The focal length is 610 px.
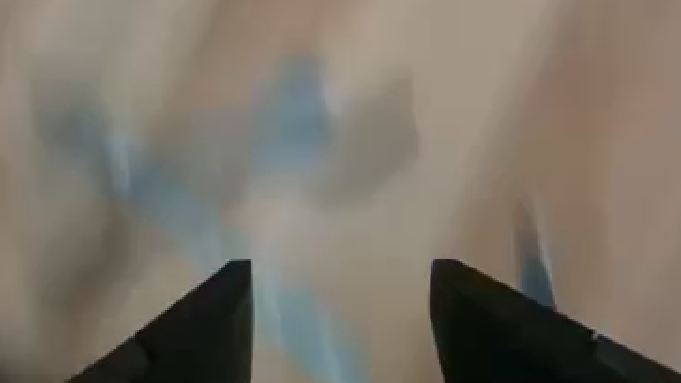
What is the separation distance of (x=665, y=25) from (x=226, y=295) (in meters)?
0.276

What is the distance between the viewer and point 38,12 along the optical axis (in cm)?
33.2

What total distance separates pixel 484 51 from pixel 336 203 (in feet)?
0.334

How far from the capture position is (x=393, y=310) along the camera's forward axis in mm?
286

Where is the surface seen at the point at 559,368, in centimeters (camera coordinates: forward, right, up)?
(6.9, 2.4, -2.0)

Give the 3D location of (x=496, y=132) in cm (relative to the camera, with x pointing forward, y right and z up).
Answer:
(29.2, 7.2, 2.8)

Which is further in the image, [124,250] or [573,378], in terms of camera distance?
[124,250]

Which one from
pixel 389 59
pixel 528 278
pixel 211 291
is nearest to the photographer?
pixel 211 291

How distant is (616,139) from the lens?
28.5 cm

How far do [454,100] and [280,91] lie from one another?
8.6cm

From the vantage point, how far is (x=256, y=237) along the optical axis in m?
0.298

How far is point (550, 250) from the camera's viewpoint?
0.282 metres

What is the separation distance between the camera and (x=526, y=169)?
28.8cm

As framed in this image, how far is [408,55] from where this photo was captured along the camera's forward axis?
0.302m

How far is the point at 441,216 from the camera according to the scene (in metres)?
0.289

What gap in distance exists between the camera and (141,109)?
1.035 feet

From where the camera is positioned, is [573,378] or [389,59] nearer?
[573,378]

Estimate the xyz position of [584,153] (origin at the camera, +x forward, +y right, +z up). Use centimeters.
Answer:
(28.6, 11.0, 1.8)

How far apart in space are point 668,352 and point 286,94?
207mm

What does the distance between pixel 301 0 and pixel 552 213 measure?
0.529ft

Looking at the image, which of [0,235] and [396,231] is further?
[0,235]

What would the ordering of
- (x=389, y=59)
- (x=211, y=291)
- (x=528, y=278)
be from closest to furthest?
(x=211, y=291) → (x=528, y=278) → (x=389, y=59)

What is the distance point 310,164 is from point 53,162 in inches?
5.58
